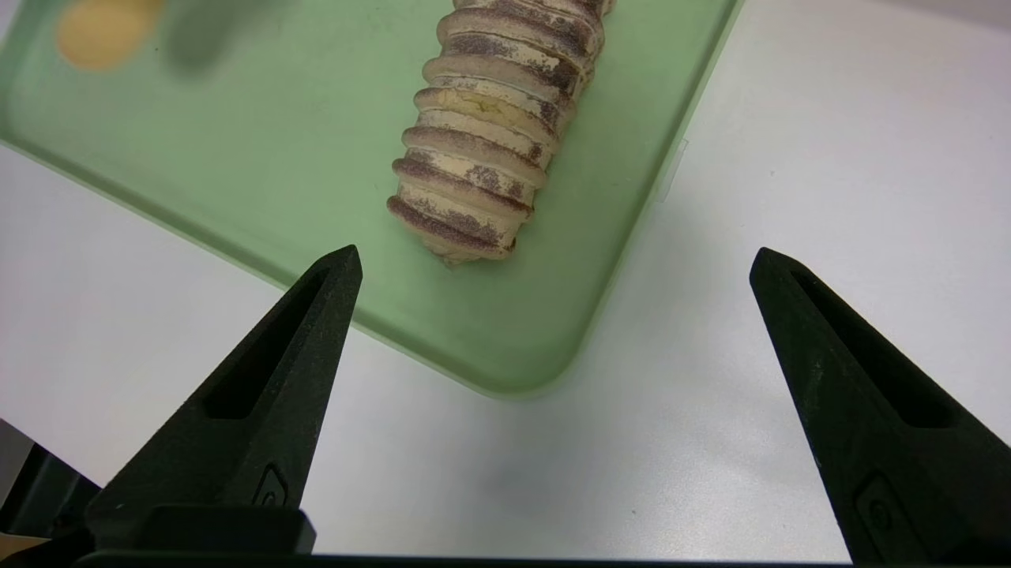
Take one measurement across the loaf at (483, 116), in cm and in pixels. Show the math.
Actual size ≈ 6.3 cm
Edge pixels: (415, 95), (560, 141)
Size in pixels = √((560 − 415)² + (141 − 95)²) = 152 px
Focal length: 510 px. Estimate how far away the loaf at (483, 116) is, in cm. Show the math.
Depth = focal length × actual size ÷ size in pixels = 510 × 6.3 ÷ 152 = 21.1 cm
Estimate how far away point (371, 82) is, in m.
0.260
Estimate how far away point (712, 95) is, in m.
0.229
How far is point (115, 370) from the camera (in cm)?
27.5
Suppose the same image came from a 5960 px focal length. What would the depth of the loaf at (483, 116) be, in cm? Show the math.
Depth = focal length × actual size ÷ size in pixels = 5960 × 6.3 ÷ 152 = 247.0 cm
